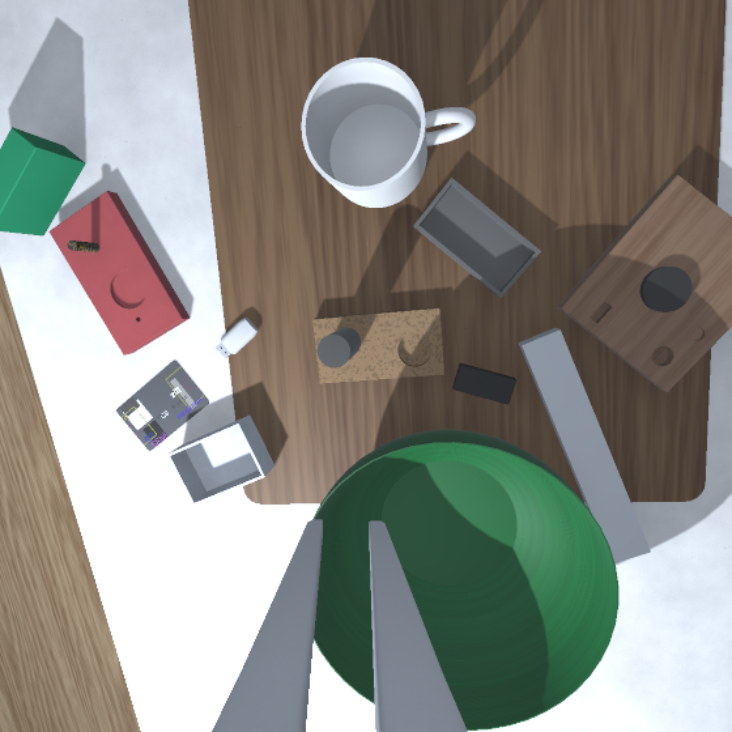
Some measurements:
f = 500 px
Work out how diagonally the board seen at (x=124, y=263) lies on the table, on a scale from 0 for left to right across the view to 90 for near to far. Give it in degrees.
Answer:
~61 deg
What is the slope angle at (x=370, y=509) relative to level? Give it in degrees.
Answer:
~40 deg
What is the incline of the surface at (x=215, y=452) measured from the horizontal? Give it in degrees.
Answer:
~0 deg
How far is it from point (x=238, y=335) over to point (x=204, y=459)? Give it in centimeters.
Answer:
~13 centimeters
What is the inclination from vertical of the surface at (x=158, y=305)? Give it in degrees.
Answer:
~90 deg
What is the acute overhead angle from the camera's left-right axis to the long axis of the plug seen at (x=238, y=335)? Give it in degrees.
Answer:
~41 deg
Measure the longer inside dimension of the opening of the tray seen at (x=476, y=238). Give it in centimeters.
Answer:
~9 centimeters
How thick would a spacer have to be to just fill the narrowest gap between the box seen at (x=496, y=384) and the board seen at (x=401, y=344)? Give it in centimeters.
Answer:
~1 centimeter
